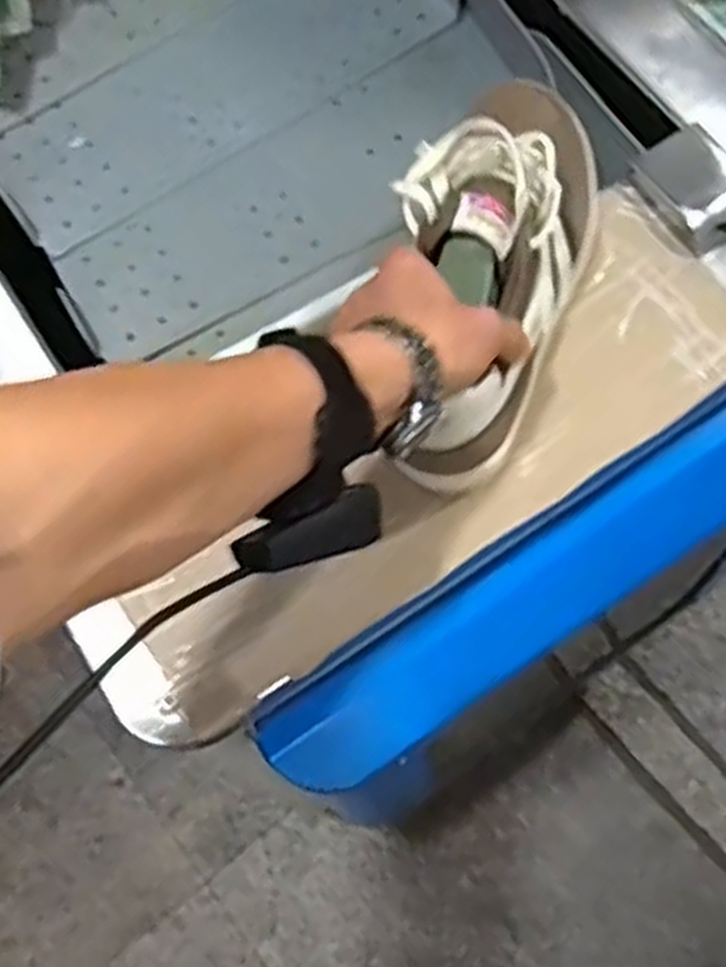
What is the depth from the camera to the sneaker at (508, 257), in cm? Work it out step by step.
Edges: (495, 88), (498, 471)
Physical span across the view ≈ 22.6 cm
Apparent span = √((498 − 495)² + (471 − 88)²) = 383 px
Focal length ≈ 1020 px
Distance from the camera = focal length × physical span / apparent span = 1020 × 22.6 / 383 = 60.2 cm
